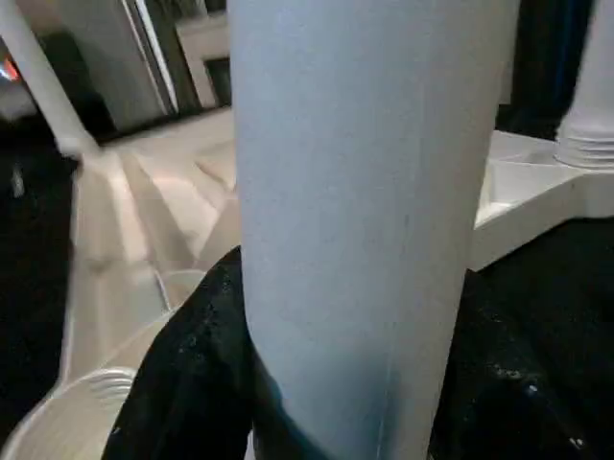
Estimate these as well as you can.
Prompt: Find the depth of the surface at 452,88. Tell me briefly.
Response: I'd say 5.5 centimetres.

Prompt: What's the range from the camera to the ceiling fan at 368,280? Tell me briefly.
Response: I can't find the ceiling fan in this picture.

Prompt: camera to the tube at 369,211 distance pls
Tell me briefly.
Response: 6.0 centimetres.

